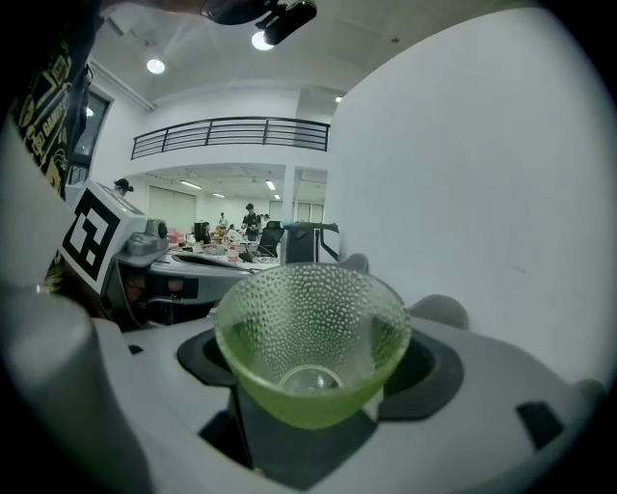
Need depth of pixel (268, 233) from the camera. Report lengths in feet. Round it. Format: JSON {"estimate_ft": 9}
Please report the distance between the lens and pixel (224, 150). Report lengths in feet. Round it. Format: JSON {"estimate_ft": 10}
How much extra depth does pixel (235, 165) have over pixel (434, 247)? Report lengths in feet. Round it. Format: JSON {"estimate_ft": 8}
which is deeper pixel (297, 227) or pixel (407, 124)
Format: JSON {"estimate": "pixel (297, 227)"}
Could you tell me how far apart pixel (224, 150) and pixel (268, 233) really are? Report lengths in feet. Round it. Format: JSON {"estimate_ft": 8}
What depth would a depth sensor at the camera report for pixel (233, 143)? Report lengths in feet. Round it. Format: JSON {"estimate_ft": 10}
